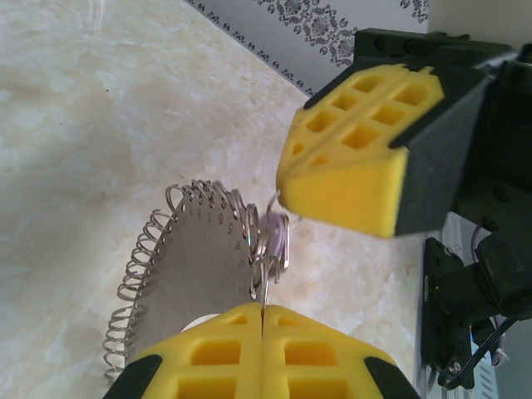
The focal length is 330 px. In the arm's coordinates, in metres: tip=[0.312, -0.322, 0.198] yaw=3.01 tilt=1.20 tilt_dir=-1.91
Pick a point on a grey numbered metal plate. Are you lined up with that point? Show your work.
Grey numbered metal plate: pixel (198, 278)
Going straight down, the gripper lands: below the image
Offset right in the image ≈ -0.009 m
Offset up in the image ≈ 0.030 m
Image right, in the arm's axes = (cos(yaw), sin(yaw)) = (cos(3.01), sin(3.01)) = (-0.991, 0.131)
Image up, in the arm's axes = (-sin(yaw), cos(yaw)) = (-0.131, -0.991)
Move = offset right × image right + offset up × image up = -0.009 × (-0.991, 0.131) + 0.030 × (-0.131, -0.991) = (0.005, -0.031) m
Goal = tip + move = (0.312, -0.322) + (0.005, -0.031) = (0.317, -0.353) m
Distance to move = √(0.005² + (-0.031)²) = 0.031 m
Lined up (within 0.02 m)? 0.031 ≥ 0.02, so no
